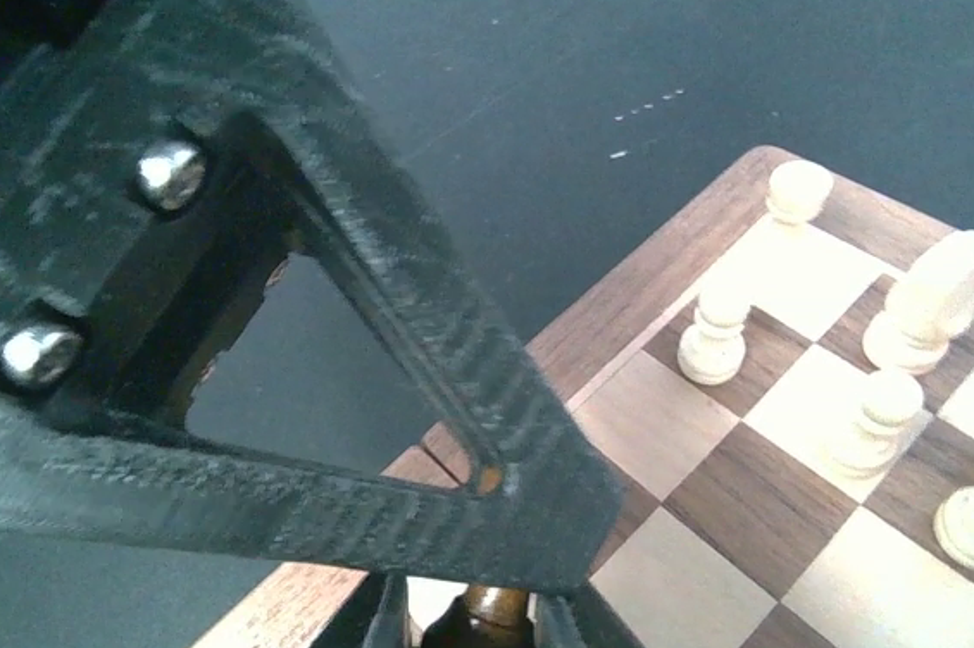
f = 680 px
[request] Give the depth of the chequered wooden chessboard at 795,591 relative to the camera. Give it in centimeters. Reply in plain English.
[reply] I'd say 13.9 cm.
[request] Checking alignment with the chequered wooden chessboard at 795,591: does the arm go left or right? Reply in plain English.
[reply] I'd say right.
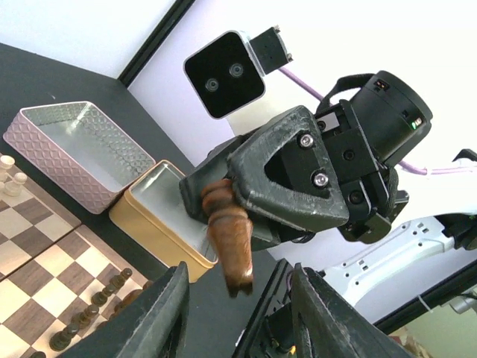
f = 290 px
[request] Give the depth of the dark brown wooden chessman at 231,227 relative to the camera. Give it in centimeters. Reply in plain English.
[reply] I'd say 9.2 cm.
[request] Checking alignment with the board at 55,286: does the arm go left or right? Reply in plain English.
[reply] I'd say left.
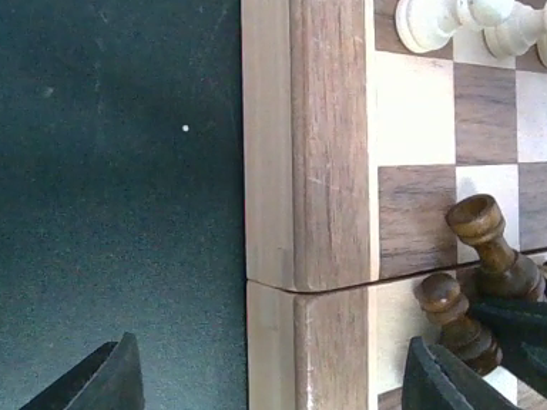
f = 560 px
[request] Give the depth of the dark brown wooden chessman at 466,339 relative to the camera. Give it in centimeters. Reply in plain English.
[reply] I'd say 14.6 cm.
[request] Checking alignment with the dark brown wooden chessman at 466,339: does the arm go left or right? Reply in plain English.
[reply] I'd say right.
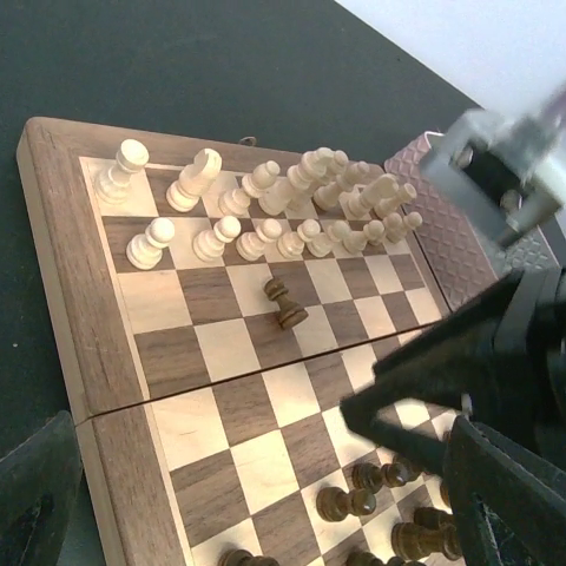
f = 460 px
[request] Give the depth of the board at 248,448 relative to the camera. Give it in centimeters. Reply in plain English.
[reply] I'd say 21.1 cm.
[request] Checking alignment with the dark brown wooden pawn at 336,504: does the arm go left or right? Reply in plain English.
[reply] I'd say right.
